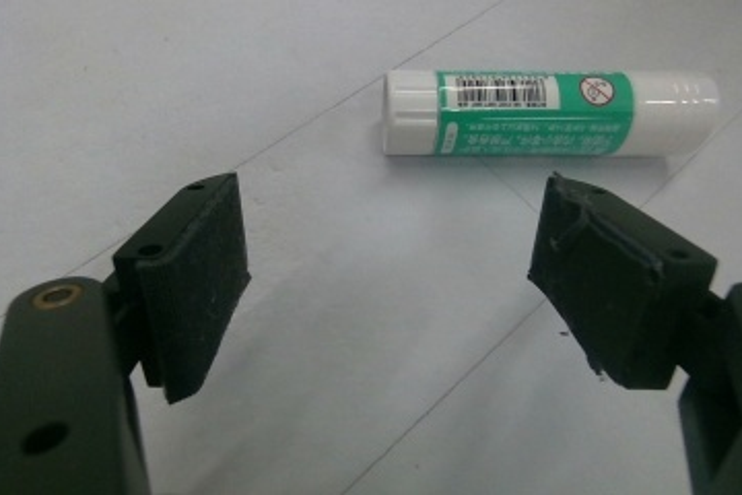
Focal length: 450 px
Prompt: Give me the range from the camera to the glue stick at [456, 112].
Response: It's 12.7 centimetres away.

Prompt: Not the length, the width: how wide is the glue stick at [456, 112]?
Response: Maybe 2.3 centimetres.

